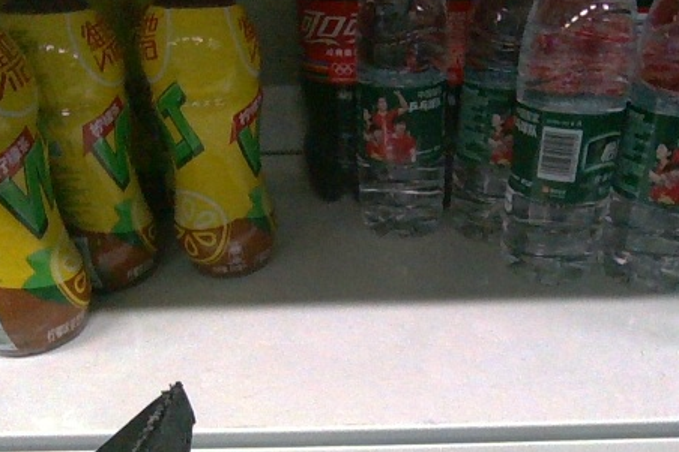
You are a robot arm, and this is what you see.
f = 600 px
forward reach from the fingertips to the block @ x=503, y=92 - no block in this image
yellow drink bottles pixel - x=69, y=114
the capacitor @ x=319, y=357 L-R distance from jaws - no capacitor in this image
